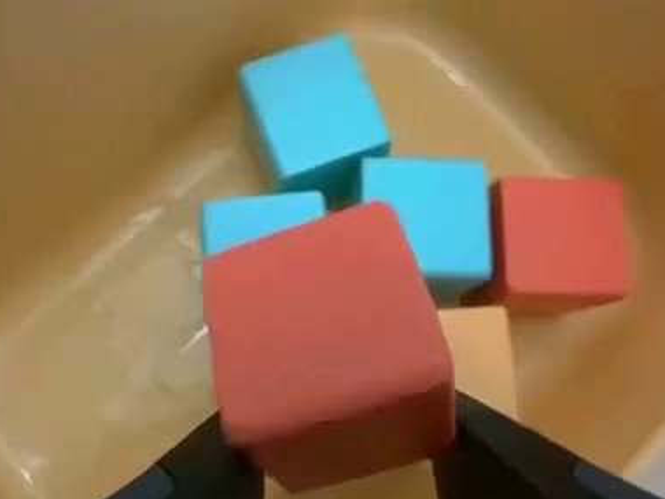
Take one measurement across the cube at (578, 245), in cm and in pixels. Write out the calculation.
Real size: about 3.3 cm
Endpoints: (497, 245), (629, 245)
Size in pixels = 629 - 497 = 132 px
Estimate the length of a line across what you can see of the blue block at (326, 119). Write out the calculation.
Real size: about 3.0 cm
Endpoints: (260, 143), (377, 102)
Size in pixels = sqrt((377 - 260)^2 + (143 - 102)^2) = 124 px
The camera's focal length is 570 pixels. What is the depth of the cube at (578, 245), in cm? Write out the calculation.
Distance = focal length * real size / size in pixels = 570 * 3.3 / 132 = 14.2 cm
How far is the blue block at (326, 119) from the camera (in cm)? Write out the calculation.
Distance = focal length * real size / size in pixels = 570 * 3.0 / 124 = 13.8 cm
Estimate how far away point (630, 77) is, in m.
0.14
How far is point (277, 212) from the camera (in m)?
0.13
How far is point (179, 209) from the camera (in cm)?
15.8
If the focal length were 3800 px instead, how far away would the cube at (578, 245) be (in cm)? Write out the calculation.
Distance = focal length * real size / size in pixels = 3800 * 3.3 / 132 = 95.0 cm
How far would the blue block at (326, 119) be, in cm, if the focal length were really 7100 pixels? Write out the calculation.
Distance = focal length * real size / size in pixels = 7100 * 3.0 / 124 = 171.8 cm
